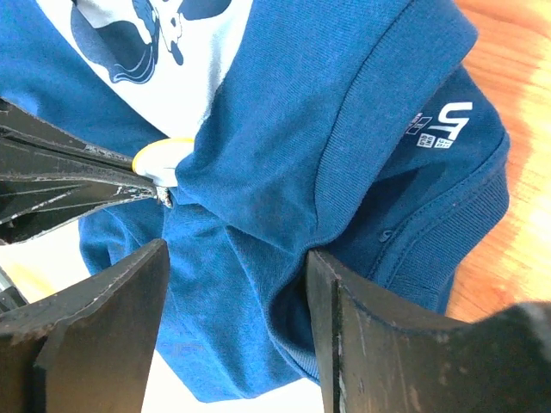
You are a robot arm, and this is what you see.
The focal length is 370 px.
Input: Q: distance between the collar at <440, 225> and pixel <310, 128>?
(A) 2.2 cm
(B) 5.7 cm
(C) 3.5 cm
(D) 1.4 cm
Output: B
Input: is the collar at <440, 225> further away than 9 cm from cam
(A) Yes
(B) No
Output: A
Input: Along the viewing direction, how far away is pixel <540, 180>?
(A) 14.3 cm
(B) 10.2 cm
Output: A
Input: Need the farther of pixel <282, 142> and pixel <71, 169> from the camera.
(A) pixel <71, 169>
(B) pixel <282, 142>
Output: A
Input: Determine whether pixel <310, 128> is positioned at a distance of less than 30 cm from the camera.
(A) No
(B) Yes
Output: B
